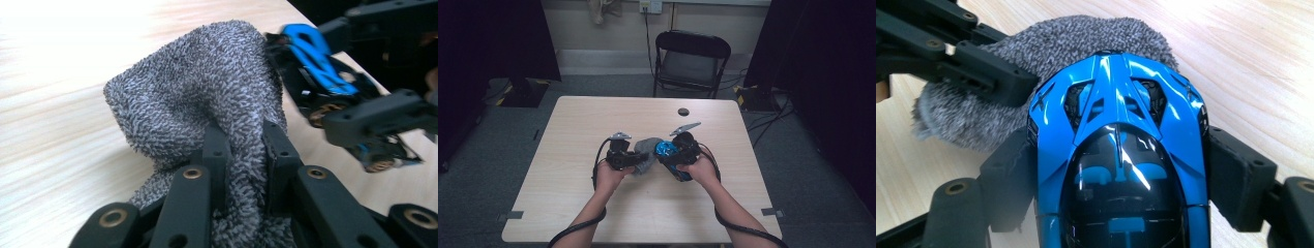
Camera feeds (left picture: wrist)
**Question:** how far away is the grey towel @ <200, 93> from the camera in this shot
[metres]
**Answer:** Roughly 0.093 m.

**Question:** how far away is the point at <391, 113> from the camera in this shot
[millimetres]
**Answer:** 102 mm.

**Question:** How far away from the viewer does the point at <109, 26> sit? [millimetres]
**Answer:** It's 232 mm away.

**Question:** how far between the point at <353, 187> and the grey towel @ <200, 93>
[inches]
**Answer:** It's about 8.6 in.

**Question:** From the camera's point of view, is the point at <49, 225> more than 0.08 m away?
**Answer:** Yes

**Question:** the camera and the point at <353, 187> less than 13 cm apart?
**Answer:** No

